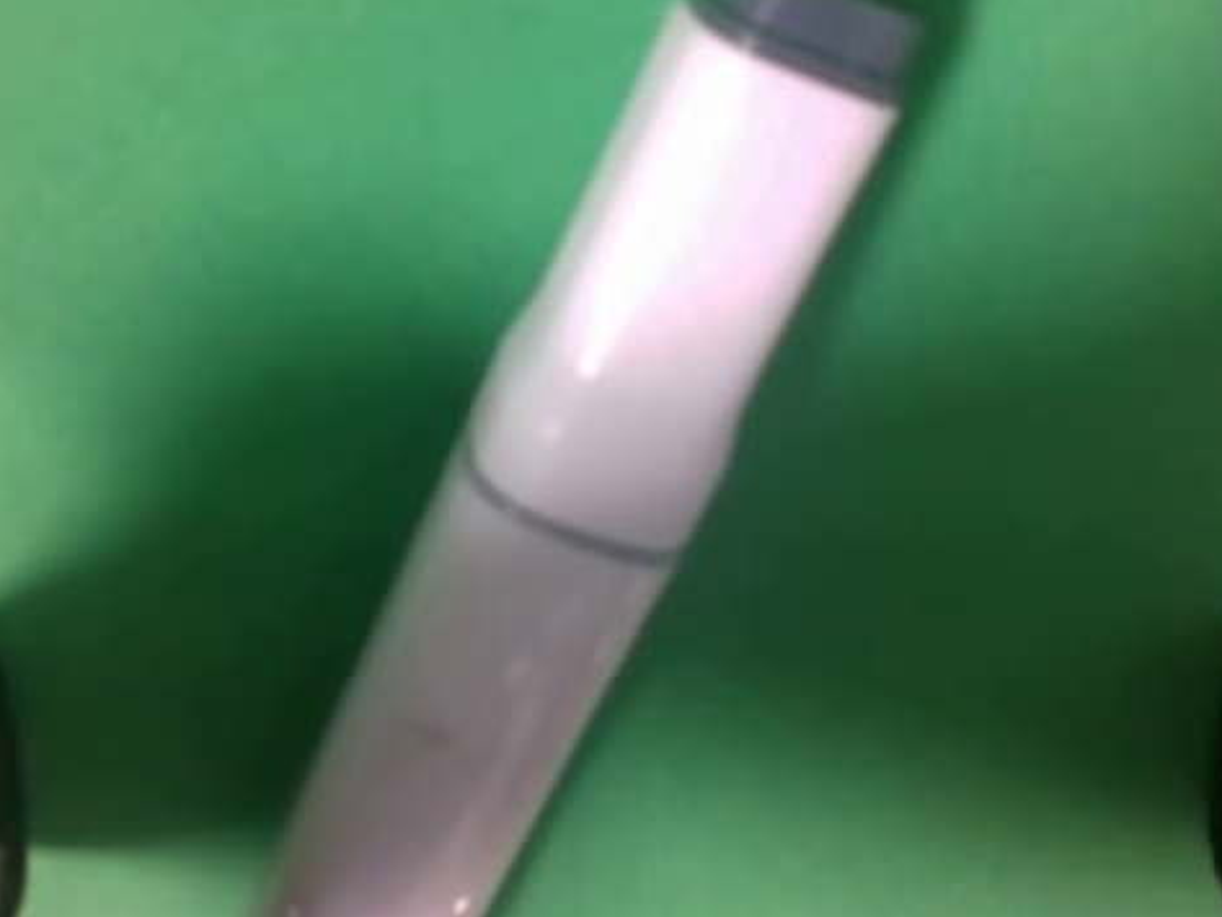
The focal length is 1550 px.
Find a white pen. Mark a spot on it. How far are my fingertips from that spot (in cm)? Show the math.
Where the fingertips would meet: at (608, 714), depth ≈ 12.0 cm
White pen: at (585, 473), depth ≈ 9.7 cm
Forward = object depth - fingertip depth = 9.7 - 12.0 = -2.3 cm
Right of the fingertips ≈ -0.2 cm
Down from the fingertips ≈ -2.1 cm
Total distance = √(forward² + right² + down²) = √((-2.3)² + (-0.2)² + (-2.1)²) = 3.1 cm
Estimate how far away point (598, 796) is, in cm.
11.6
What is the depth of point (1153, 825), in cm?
11.4
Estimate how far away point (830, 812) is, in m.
0.115
